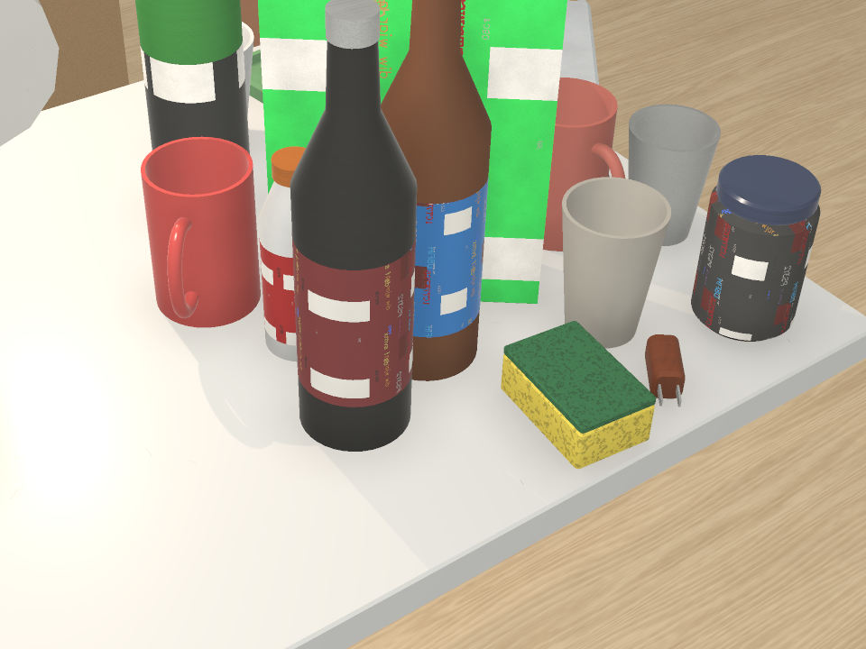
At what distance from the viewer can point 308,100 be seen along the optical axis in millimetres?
943

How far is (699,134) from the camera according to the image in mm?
1097

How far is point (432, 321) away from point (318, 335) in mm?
106

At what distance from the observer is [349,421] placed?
903 mm

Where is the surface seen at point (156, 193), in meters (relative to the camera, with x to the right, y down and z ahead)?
(-0.189, -0.090, 0.951)

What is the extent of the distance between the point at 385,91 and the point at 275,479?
26.9 cm

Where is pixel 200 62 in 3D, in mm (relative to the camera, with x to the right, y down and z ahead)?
(-169, -191, 1013)

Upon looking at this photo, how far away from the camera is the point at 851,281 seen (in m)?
2.58

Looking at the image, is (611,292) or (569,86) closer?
(611,292)

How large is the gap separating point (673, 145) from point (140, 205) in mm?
434

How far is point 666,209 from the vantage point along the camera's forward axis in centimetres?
96.6

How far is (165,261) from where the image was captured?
3.238ft

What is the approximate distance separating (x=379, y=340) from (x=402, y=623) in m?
1.15

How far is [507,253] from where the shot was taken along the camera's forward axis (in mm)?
1020

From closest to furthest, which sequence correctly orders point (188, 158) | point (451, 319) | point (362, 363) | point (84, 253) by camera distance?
point (362, 363) → point (451, 319) → point (188, 158) → point (84, 253)

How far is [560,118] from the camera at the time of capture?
111.0 centimetres

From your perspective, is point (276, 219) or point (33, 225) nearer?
point (276, 219)

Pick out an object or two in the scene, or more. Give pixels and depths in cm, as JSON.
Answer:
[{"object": "bottle", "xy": [354, 251], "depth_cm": 81.7}, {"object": "mug", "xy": [202, 231], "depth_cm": 96.2}]
